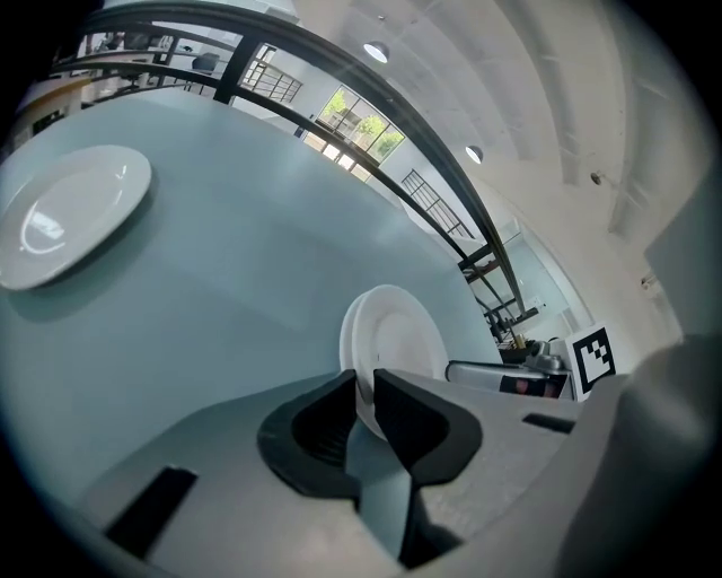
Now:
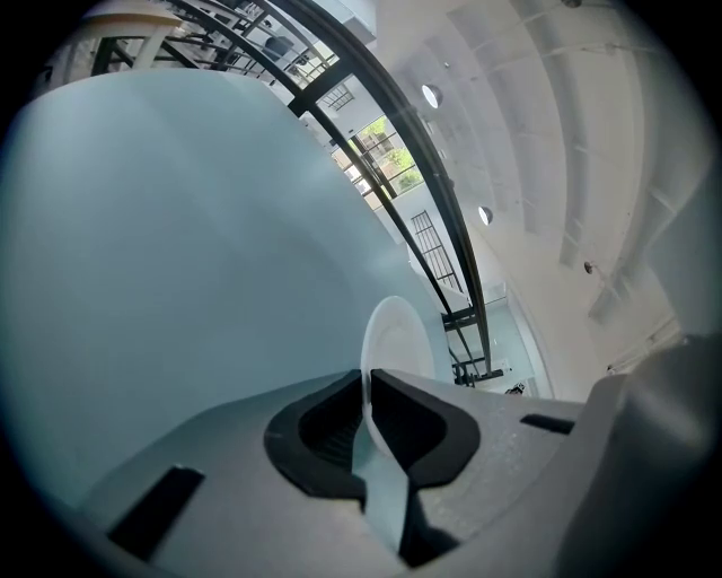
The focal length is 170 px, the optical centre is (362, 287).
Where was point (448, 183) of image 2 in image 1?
[407, 105]
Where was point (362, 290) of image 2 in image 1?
[308, 223]
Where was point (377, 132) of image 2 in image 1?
[339, 110]
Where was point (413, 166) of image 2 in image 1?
[386, 129]
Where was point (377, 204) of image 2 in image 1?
[366, 175]
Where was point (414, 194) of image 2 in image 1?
[397, 156]
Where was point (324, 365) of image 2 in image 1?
[218, 318]
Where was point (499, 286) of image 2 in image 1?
[510, 223]
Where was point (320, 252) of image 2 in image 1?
[230, 188]
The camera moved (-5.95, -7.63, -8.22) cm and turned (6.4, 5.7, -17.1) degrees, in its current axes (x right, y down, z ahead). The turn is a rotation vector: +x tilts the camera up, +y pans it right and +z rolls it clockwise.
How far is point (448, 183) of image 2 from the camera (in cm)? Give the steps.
In image 1: (407, 105)
Lens distortion: too large to triangulate
Depth by eye ≈ 51.0 cm
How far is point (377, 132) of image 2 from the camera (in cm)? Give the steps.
In image 1: (339, 110)
Lens distortion: too large to triangulate
Depth by eye ≈ 504.9 cm
